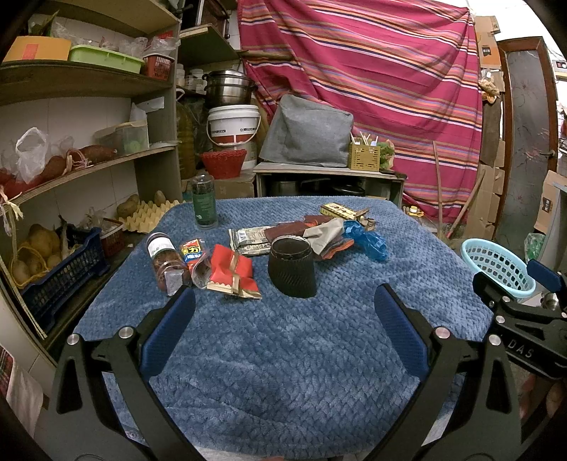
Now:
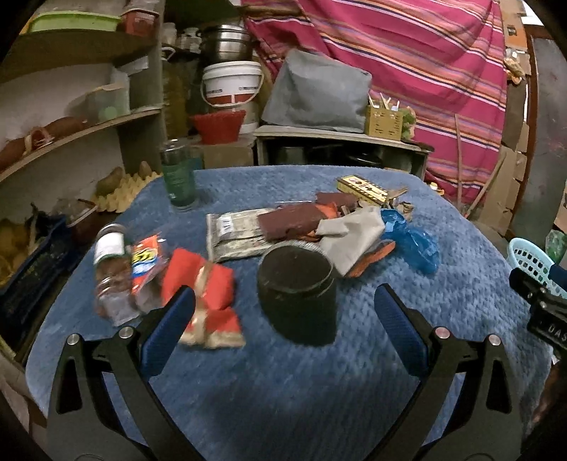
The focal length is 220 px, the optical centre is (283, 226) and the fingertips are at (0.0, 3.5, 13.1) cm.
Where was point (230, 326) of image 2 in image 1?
[252, 287]
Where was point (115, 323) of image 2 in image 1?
[170, 293]
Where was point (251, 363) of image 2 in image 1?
[265, 307]
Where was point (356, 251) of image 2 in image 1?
[325, 242]
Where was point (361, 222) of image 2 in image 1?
[329, 226]
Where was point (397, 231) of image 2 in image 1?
[355, 233]
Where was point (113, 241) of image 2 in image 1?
[164, 242]
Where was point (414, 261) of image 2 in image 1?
[372, 255]
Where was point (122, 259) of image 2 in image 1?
[175, 252]
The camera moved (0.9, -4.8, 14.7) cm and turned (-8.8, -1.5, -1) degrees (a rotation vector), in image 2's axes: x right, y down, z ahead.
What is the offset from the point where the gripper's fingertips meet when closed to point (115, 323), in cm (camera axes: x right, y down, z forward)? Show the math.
Same point in image 1: (170, 293)
Lens distortion: too large to triangulate
Depth ≈ 16.5 cm
Right of the camera ≈ -18.0 cm
Down from the camera ≈ 10.4 cm
From the fingertips = (right, down, depth) - fingertips = (-18.0, 10.4, 16.5) - (0.0, 3.5, 13.1) = (-18.0, 6.9, 3.4) cm
Between the fingers? no
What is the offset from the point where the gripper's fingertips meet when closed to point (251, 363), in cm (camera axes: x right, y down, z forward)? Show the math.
Same point in image 1: (265, 307)
Lens distortion: too large to triangulate
Depth ≈ 15.6 cm
Right of the camera ≈ -2.7 cm
Down from the camera ≈ 11.5 cm
From the fingertips = (right, down, depth) - fingertips = (-2.7, 11.5, 15.6) - (0.0, 3.5, 13.1) = (-2.7, 8.0, 2.5) cm
Between the fingers? no
